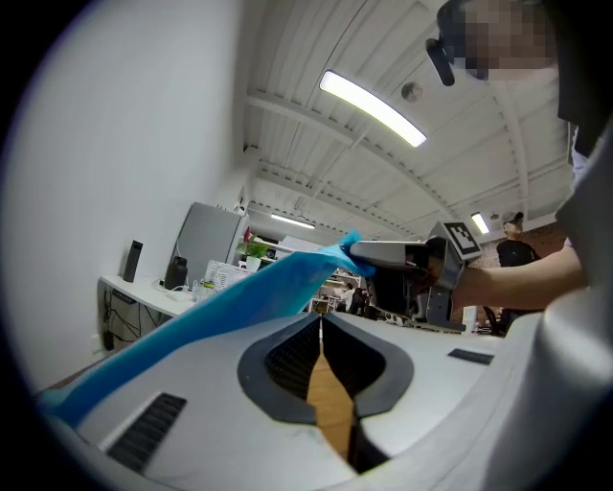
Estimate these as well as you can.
pixel 234,232 depth (from camera)	3.9 feet
pixel 415,186 depth (from camera)	6.6 feet
pixel 403,257 depth (from camera)	0.5 feet
pixel 342,222 depth (from camera)	13.5 feet
pixel 224,157 depth (from camera)	4.5 feet
